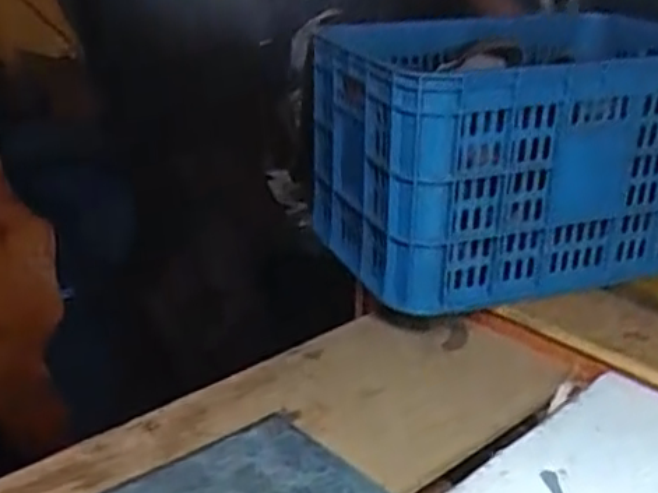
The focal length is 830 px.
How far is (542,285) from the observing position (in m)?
1.130

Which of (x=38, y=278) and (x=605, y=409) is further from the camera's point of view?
(x=38, y=278)

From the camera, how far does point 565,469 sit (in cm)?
86.4

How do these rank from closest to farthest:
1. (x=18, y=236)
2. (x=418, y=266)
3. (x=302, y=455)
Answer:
(x=302, y=455) < (x=418, y=266) < (x=18, y=236)

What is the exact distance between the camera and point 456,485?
2.818ft

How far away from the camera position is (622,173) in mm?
1092

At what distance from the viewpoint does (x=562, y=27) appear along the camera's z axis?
123.2cm

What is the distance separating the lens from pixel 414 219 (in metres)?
1.025

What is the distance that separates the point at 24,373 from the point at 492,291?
3.081 ft

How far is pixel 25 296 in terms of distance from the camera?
1525mm

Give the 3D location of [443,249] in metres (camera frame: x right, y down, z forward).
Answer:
(0.142, 0.004, 1.042)

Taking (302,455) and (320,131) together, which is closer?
(302,455)

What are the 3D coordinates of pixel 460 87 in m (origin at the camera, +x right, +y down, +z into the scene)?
(0.148, -0.180, 0.948)

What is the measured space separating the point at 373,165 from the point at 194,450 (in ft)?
1.367

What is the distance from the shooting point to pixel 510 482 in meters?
0.854

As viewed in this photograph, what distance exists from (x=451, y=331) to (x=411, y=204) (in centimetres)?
23.1

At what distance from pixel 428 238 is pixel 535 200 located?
0.483 feet

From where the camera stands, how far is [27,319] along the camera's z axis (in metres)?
1.533

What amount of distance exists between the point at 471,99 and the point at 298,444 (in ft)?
1.425

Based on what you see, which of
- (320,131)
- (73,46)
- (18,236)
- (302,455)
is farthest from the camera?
(73,46)

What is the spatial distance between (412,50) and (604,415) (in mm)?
609

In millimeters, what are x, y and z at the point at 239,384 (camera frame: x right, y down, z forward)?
(-110, 169, 1013)
